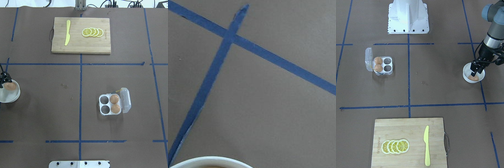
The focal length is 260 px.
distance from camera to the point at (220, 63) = 24.6 cm.
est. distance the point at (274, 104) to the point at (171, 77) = 10.2 cm.
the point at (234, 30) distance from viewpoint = 25.8 cm.
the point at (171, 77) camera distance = 22.9 cm.
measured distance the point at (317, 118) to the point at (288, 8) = 12.1 cm.
